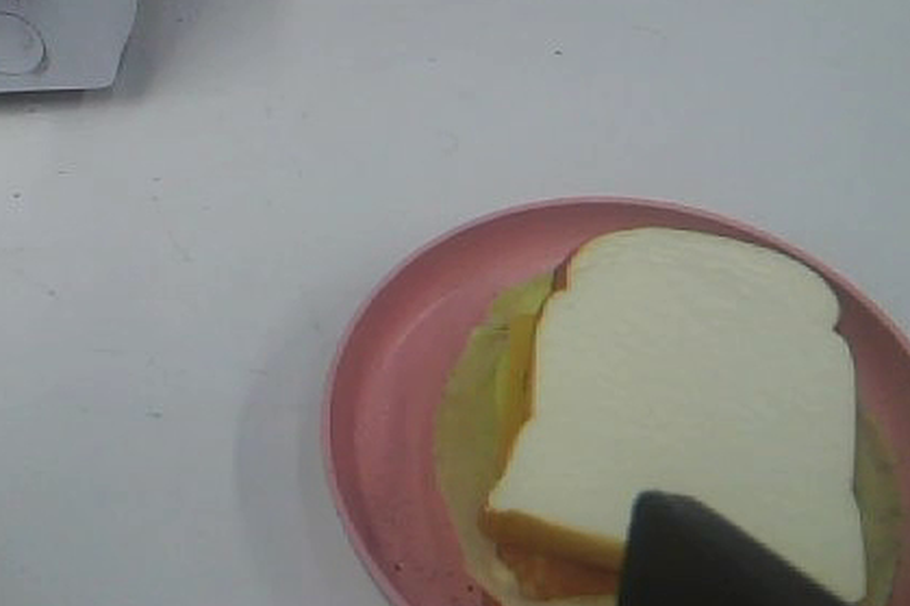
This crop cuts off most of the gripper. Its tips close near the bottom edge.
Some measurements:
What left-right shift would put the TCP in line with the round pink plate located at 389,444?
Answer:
To be in line with the round pink plate located at 389,444, the fingertips should slide 38 mm right.
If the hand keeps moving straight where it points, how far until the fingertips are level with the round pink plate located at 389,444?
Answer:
The forward distance from the fingertips along the approach axis to the round pink plate located at 389,444 is 252 mm.
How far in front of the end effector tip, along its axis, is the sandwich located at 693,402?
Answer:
For the fingertips to be even with the sandwich located at 693,402, the arm must advance 209 mm.
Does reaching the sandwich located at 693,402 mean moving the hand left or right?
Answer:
The sandwich located at 693,402 is positioned to the gripper's right.
